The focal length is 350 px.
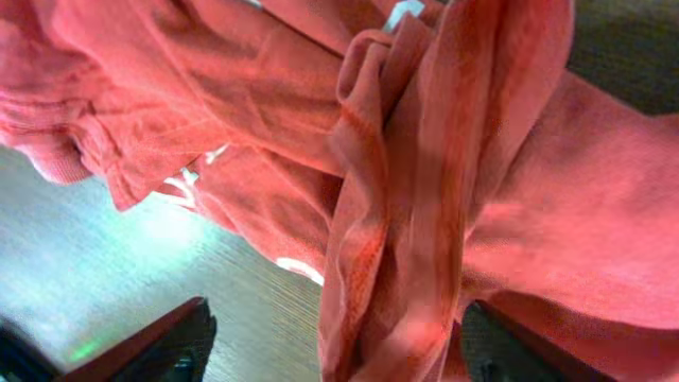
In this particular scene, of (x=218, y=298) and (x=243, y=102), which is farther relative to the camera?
(x=218, y=298)

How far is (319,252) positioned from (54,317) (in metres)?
0.340

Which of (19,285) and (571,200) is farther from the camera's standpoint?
(19,285)

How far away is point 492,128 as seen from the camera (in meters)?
0.108

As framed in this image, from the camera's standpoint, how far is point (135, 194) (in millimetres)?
202

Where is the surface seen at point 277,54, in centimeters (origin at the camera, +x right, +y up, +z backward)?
(-2.6, 5.9, -15.0)

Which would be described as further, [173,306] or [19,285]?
[19,285]

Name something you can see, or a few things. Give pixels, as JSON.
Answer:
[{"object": "shirt", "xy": [425, 159]}]

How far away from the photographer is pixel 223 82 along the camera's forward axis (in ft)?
0.513

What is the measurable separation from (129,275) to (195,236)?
0.089m

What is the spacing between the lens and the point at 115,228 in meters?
0.272

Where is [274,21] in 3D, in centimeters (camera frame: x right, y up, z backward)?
(-2.7, 7.4, -15.0)

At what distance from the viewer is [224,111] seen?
0.157 meters

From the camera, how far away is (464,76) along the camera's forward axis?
10.3cm

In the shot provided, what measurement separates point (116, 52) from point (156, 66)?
2.6 centimetres

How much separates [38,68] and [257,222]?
14.9cm

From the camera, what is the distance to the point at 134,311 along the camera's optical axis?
28.7 centimetres

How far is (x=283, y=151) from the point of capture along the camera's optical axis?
156mm
